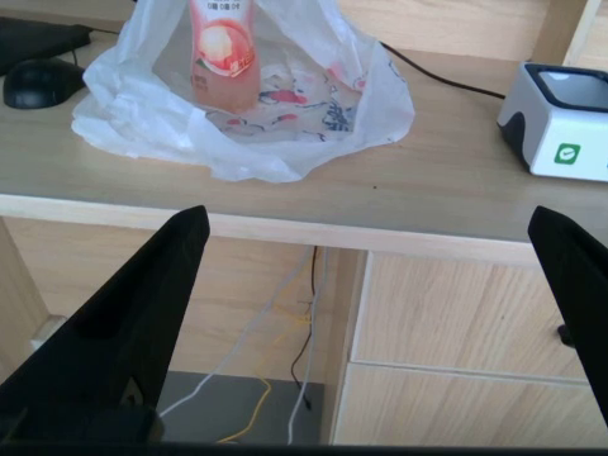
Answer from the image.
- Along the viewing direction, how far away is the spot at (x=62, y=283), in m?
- about 1.053 m
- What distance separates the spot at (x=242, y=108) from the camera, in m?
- about 0.398 m
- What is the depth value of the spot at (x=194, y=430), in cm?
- about 107.2 cm
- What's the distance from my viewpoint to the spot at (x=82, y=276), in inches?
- about 40.5 in
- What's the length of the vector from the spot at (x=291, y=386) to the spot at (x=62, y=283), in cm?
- about 63.1 cm
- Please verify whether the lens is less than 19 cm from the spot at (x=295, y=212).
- no
